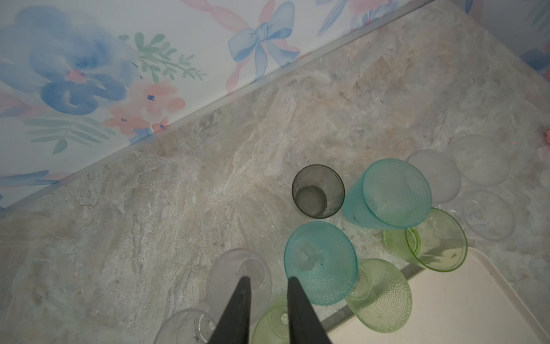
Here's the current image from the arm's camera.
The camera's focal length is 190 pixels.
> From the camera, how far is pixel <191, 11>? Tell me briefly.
Close to 29.3 cm.
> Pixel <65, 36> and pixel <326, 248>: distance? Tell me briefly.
roughly 40.8 cm
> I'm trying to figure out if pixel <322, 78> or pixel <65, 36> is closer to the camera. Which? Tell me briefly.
Looks like pixel <65, 36>.
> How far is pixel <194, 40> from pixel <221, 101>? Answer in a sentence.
I'd say 11.9 cm.
